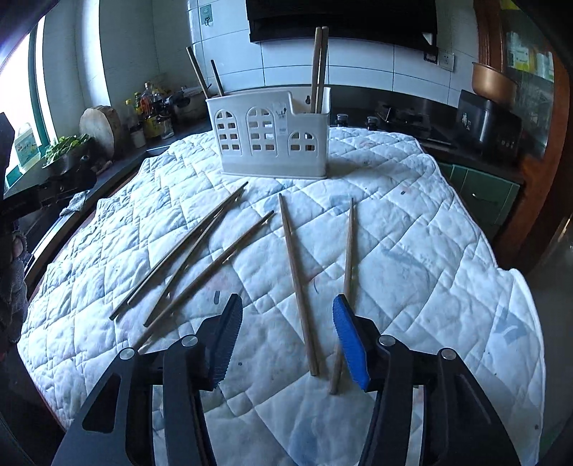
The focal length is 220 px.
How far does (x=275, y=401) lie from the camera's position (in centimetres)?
12.9

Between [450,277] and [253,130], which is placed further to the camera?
[253,130]

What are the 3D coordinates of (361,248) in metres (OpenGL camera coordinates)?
(0.083, -0.005, -0.229)

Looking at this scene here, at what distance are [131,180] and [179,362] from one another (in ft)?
1.87

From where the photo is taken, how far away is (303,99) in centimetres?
30.1

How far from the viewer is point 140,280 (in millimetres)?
208

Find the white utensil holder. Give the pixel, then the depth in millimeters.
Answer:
(272, 140), 309 millimeters

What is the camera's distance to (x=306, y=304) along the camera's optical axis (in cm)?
18.6

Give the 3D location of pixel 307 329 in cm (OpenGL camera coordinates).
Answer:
(1.7, -6.8, -16.6)

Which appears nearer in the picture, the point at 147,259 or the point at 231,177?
the point at 147,259

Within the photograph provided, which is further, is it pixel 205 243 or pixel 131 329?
pixel 205 243

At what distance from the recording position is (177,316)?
7.19 inches

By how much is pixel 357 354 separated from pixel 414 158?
1.534ft

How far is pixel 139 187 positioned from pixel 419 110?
1.23 meters

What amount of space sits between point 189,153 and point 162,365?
559mm

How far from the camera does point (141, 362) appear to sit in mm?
62

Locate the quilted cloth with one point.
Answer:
(412, 229)

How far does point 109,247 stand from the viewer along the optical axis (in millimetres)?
264

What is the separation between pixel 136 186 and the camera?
410mm
